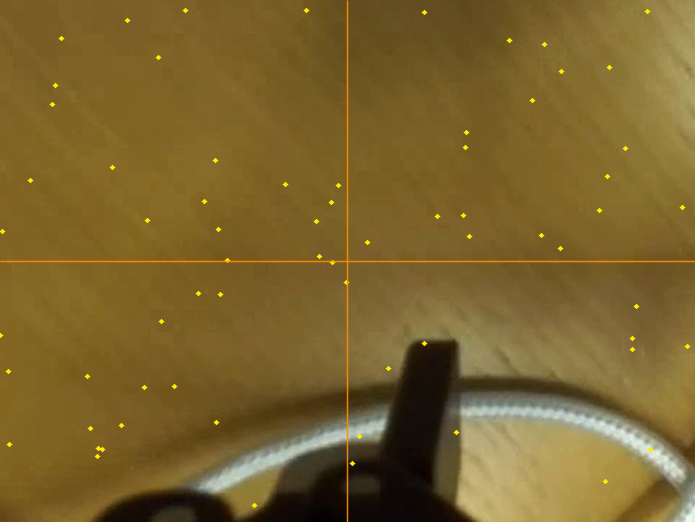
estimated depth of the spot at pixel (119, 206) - 22.3 centimeters
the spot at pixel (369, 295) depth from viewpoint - 22.0 centimeters
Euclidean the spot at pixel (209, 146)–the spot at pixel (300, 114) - 1.9 centimeters
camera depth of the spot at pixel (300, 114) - 21.2 centimeters
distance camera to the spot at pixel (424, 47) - 20.4 centimeters
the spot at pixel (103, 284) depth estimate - 22.8 centimeters
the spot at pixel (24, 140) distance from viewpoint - 22.3 centimeters
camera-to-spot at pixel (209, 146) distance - 21.7 centimeters
